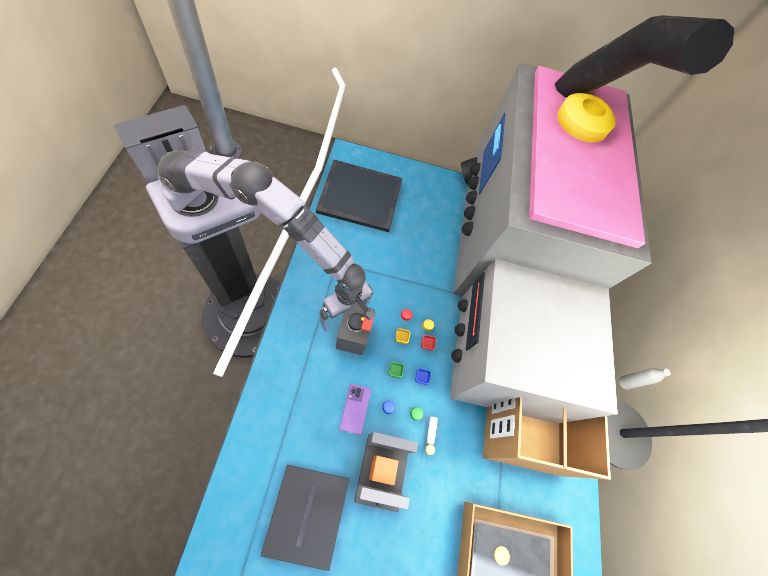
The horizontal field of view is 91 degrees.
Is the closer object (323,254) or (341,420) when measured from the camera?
(323,254)

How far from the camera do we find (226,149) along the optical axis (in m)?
1.11

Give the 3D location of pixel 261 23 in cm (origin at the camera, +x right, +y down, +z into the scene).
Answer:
(-68.7, -148.2, 209.5)

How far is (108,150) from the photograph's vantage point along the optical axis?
7.521ft

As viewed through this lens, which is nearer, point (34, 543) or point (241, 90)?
point (34, 543)

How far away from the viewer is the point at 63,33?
1.82 metres

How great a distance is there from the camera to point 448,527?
3.841 feet

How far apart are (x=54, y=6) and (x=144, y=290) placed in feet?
4.53

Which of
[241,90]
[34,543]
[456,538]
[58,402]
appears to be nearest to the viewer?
[456,538]

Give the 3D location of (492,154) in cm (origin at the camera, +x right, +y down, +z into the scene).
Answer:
(41.6, -51.2, 143.3)

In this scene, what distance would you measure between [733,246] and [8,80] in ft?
10.13

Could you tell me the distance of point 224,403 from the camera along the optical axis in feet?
6.17

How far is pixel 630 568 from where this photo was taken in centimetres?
153.5

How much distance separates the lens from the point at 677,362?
156.2 centimetres

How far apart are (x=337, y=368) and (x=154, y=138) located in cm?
90.3

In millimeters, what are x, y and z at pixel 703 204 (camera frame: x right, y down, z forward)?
(1396, -365, 1634)

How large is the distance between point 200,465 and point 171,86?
248.0cm

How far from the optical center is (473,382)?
114.0 centimetres

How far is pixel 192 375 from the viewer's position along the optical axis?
191.0 cm

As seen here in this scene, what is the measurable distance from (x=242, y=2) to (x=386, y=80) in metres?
0.86

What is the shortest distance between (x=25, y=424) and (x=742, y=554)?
111.07 inches

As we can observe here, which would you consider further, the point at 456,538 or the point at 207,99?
the point at 456,538

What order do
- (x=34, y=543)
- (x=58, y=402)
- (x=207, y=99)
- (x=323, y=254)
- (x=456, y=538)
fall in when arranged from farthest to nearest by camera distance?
(x=58, y=402)
(x=34, y=543)
(x=456, y=538)
(x=207, y=99)
(x=323, y=254)
